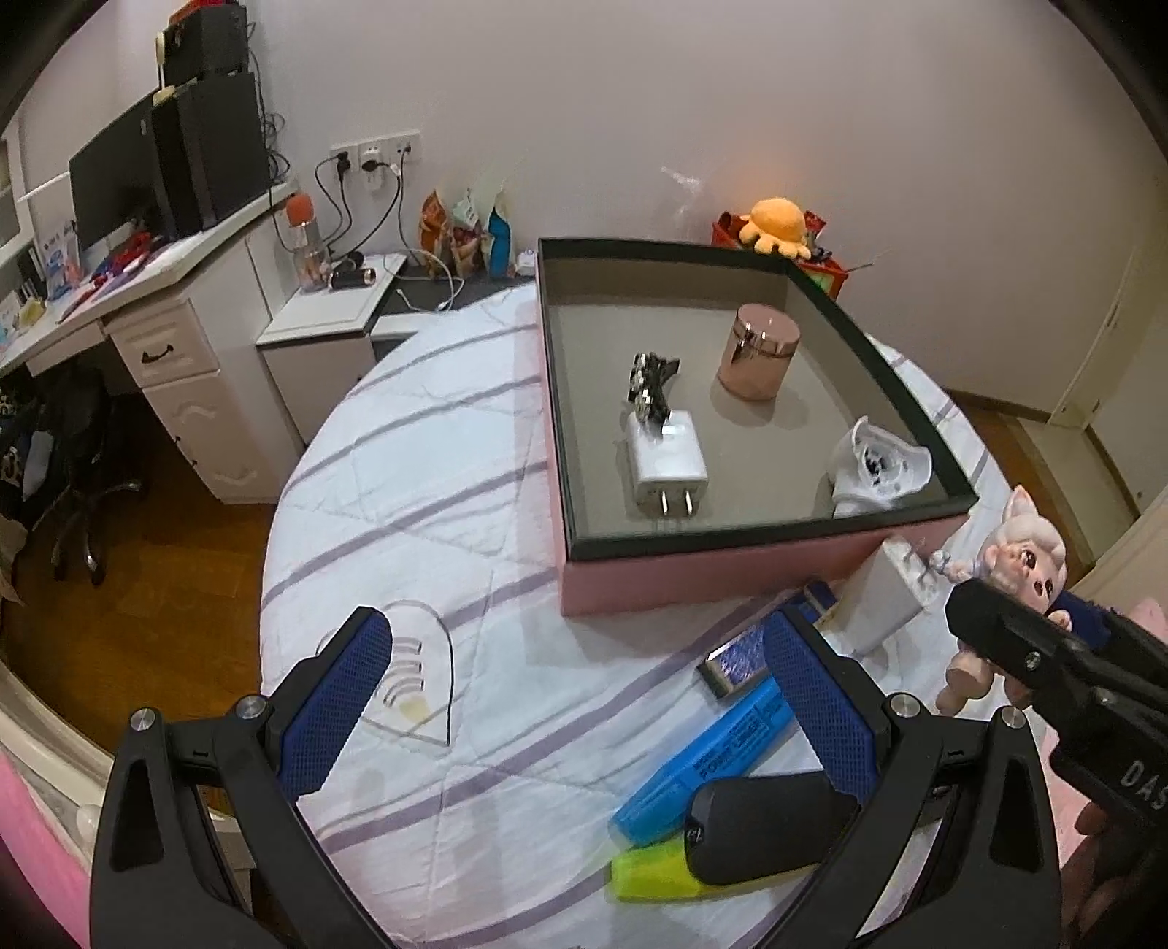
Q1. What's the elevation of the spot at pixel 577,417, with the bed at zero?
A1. 0.0 inches

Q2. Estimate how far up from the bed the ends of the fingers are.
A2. 2.6 inches

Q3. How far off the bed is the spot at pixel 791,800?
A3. 0.8 inches

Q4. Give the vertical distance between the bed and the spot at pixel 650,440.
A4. 0.9 inches

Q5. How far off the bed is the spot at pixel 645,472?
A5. 0.9 inches

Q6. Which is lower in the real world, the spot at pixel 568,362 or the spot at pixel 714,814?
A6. the spot at pixel 568,362

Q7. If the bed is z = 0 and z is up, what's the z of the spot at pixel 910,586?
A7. 1.6 inches

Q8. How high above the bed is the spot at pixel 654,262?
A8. 1.6 inches

